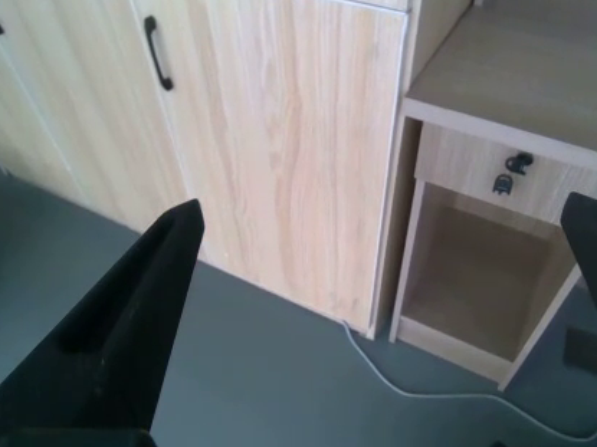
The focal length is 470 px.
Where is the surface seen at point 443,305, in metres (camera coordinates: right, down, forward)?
(0.297, 0.169, 0.944)

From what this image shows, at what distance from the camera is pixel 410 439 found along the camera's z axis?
88.7 centimetres

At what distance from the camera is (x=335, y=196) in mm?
739

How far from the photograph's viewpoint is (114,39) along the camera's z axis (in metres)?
0.750

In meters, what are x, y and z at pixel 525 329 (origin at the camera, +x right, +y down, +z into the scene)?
(0.422, 0.199, 0.844)

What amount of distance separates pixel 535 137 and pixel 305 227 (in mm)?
416

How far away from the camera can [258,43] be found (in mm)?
621

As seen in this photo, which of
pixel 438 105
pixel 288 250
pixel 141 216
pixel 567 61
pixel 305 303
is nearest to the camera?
pixel 438 105

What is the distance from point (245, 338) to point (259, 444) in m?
0.225

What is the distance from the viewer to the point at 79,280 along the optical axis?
1133 mm

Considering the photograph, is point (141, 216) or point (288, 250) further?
point (141, 216)

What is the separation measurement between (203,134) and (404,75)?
0.368 meters

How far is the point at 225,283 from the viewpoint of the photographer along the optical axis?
44.61 inches

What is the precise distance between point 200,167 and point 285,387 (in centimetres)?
47.5

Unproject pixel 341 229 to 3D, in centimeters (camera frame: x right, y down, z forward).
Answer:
(7.2, 1.1, 78.7)

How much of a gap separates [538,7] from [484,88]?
0.255m

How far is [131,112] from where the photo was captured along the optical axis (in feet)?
2.791

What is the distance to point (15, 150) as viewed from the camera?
1189mm

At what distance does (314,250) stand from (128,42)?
0.449 metres

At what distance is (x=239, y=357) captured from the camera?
3.339 feet

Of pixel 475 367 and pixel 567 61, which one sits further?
pixel 475 367

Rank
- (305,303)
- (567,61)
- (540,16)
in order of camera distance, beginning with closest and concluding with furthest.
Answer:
(567,61)
(540,16)
(305,303)

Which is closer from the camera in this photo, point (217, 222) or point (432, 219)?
point (432, 219)
